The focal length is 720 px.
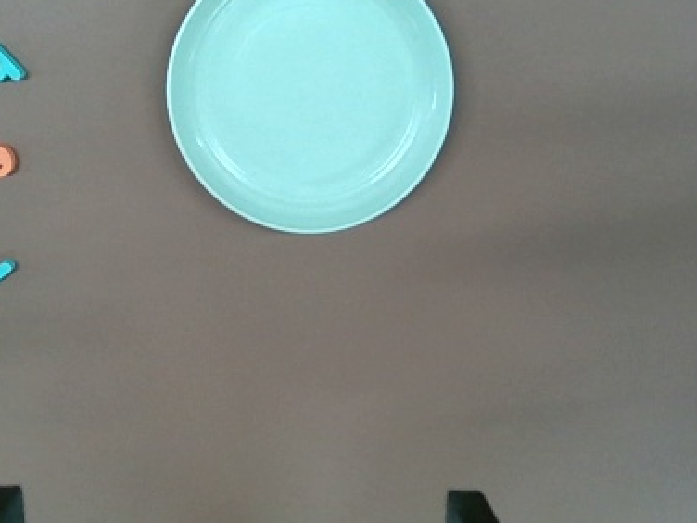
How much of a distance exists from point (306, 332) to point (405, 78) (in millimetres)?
216

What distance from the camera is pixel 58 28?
0.49 m

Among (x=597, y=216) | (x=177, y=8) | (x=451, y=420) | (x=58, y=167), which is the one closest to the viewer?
(x=177, y=8)

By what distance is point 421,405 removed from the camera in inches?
24.33

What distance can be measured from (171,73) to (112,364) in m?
0.25

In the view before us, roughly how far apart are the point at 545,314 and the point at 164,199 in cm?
31.6

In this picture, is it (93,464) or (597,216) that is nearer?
(597,216)

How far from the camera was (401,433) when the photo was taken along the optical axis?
0.63 m

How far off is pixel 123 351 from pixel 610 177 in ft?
1.34

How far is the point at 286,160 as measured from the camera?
0.53 metres

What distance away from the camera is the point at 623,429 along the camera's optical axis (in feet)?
2.08

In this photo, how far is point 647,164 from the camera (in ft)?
1.80

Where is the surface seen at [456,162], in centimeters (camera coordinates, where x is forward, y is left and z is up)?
(54.2, -8.0, 7.4)

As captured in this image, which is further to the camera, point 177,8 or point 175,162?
point 175,162

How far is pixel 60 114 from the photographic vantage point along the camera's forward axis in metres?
0.51

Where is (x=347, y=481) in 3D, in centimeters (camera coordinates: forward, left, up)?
(64.3, 0.2, -19.5)

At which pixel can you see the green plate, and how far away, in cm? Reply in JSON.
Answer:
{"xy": [310, 91], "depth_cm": 51.4}

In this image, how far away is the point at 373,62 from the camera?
508 mm
